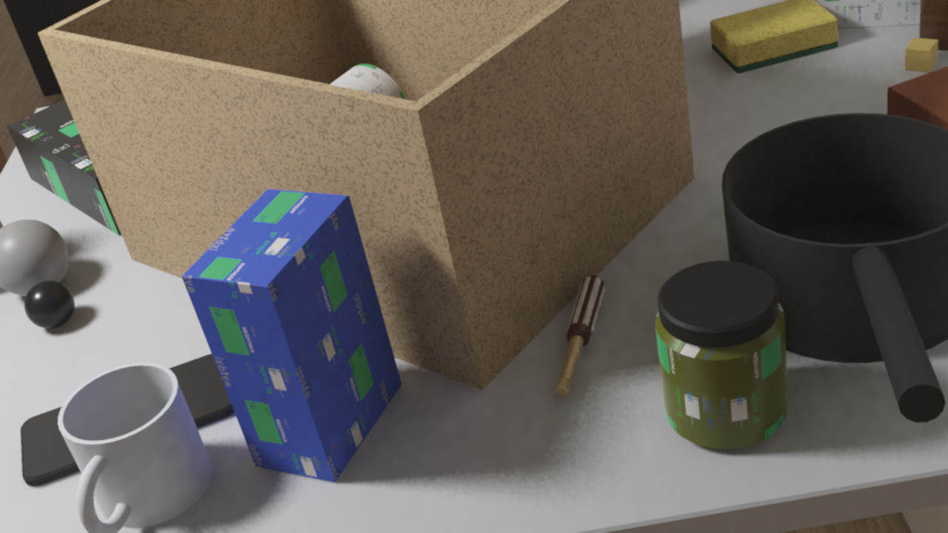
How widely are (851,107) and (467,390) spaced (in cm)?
46.6

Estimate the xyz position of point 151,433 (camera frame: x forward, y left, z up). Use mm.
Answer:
(741, 202, -104)

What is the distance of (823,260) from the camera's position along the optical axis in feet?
2.422

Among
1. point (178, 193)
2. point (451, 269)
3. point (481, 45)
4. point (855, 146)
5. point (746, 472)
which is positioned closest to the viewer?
point (746, 472)

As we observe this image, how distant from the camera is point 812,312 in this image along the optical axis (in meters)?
0.767

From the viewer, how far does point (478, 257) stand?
784 millimetres

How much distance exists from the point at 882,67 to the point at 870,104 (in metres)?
0.071

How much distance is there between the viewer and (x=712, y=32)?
46.40 inches

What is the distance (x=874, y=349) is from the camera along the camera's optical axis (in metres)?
0.771

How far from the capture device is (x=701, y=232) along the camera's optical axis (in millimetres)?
934

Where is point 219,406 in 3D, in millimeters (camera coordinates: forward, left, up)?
(849, 182, -101)

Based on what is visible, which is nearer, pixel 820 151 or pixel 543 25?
pixel 543 25

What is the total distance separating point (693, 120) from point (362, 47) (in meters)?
0.330

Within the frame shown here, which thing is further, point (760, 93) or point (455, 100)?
point (760, 93)

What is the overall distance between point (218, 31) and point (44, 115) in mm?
256

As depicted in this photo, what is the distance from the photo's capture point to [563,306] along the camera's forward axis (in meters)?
0.883

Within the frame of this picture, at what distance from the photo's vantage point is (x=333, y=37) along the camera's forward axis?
117.6cm
